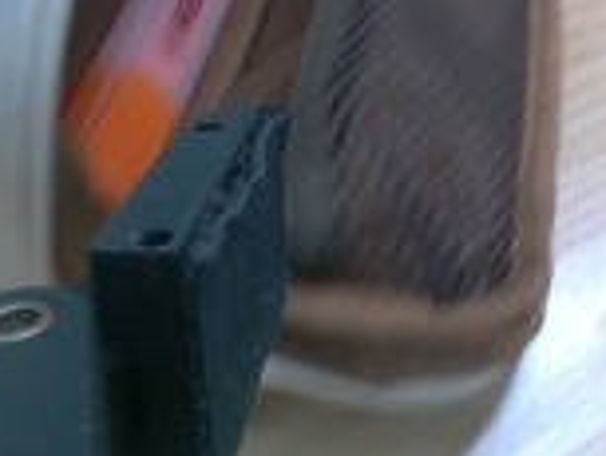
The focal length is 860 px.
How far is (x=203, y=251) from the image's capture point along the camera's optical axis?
0.080 metres

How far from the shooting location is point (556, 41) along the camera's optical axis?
21.8 cm

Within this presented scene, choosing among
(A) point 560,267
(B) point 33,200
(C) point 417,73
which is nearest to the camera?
(B) point 33,200

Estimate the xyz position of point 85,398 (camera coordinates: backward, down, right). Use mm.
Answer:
(-69, 13, -16)

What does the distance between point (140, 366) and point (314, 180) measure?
0.278 feet

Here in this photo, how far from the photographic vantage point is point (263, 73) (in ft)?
0.808

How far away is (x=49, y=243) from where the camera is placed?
0.132 metres

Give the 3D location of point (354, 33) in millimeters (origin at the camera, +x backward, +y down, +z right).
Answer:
(-188, -43, 12)

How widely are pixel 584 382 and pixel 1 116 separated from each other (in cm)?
14.0

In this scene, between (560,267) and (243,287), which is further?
(560,267)

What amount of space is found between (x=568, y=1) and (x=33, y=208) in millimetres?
223

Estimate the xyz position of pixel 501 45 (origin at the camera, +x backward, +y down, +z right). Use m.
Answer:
(-0.204, -0.044, 0.048)

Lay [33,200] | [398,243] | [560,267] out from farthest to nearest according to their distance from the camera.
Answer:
[560,267], [398,243], [33,200]

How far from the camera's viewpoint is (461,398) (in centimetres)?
19.3

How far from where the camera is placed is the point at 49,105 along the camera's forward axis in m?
0.122

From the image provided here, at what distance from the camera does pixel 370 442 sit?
0.612ft

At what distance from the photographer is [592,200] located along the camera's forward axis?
0.235 meters

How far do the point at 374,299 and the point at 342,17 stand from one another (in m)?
0.069

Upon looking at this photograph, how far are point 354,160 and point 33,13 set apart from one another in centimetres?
6.9

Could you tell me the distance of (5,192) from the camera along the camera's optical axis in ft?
0.434

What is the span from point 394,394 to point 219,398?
86 mm

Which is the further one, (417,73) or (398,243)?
(417,73)
